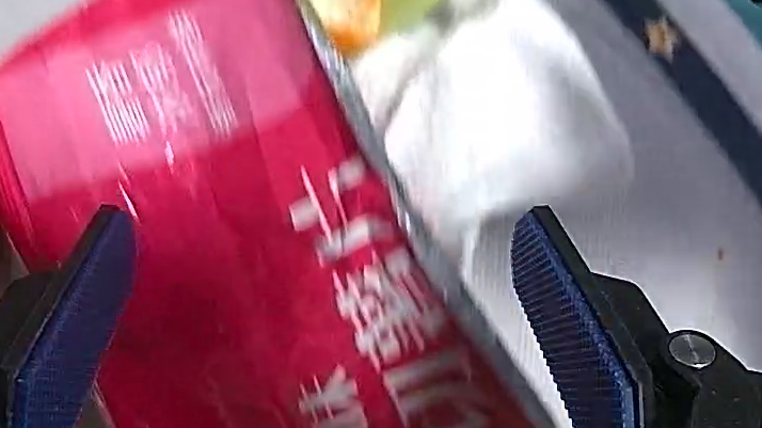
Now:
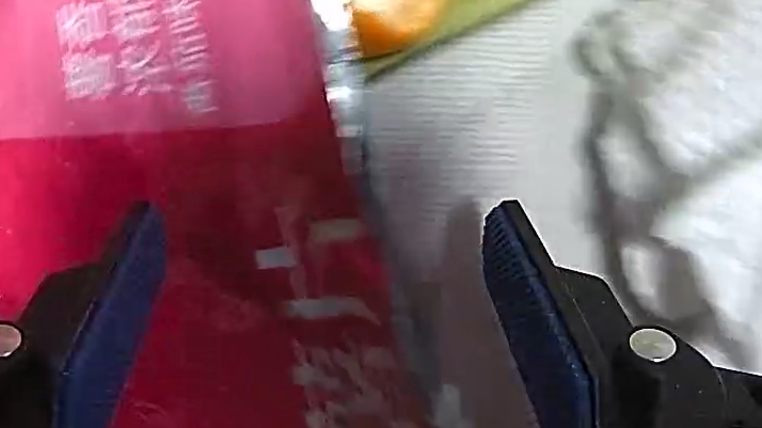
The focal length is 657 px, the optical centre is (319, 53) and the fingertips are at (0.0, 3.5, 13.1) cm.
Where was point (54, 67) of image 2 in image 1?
[96, 120]
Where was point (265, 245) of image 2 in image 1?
[297, 210]
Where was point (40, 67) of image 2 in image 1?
[82, 123]
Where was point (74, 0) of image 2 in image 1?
[100, 62]
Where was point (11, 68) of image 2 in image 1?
[53, 130]
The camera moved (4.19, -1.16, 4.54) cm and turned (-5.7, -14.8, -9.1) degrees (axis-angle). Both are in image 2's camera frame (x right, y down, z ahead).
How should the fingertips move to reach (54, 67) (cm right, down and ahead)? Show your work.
In image 1: (96, 120)
Lens distortion: significant, but it mostly cancels in the depth
Without the rotation = (96, 120) rotated by (5.7, 14.8, 9.1) degrees = (271, 32)
Parallax in x = 271 - 54 = 217 px
Pixels from centre = 271 - 319 = -48 px
Depth = (focal length * move right - pixels from centre * move ahead) / parallax = (657 * 4.19 - (-48) * 4.54) / 217 = (2752.83 - (-217.92)) / 217 = 2970.75 / 217 = 13.7 cm
Right of the camera ≈ -5.9 cm
Down from the camera ≈ 0.3 cm
Offset = (right, down, depth) - fingertips = (-5.9, 0.3, 13.7) - (0.0, 3.5, 13.1) = (-5.9, -3.2, 0.6) cm
Between the fingers? no
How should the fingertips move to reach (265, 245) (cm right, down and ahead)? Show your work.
In image 1: (297, 210)
Lens distortion: small
Without the rotation = (297, 210) rotated by (5.7, 14.8, 9.1) degrees = (448, 153)
Parallax in x = 448 - 265 = 183 px
Pixels from centre = 448 - 319 = 129 px
Depth = (focal length * move right - pixels from centre * move ahead) / parallax = (657 * 4.19 - 129 * 4.54) / 183 = (2752.83 - 585.66) / 183 = 2167.17 / 183 = 11.8 cm
Right of the camera ≈ -1.0 cm
Down from the camera ≈ 3.6 cm
Offset = (right, down, depth) - fingertips = (-1.0, 3.6, 11.8) - (0.0, 3.5, 13.1) = (-1.0, 0.1, -1.3) cm
Between the fingers? yes
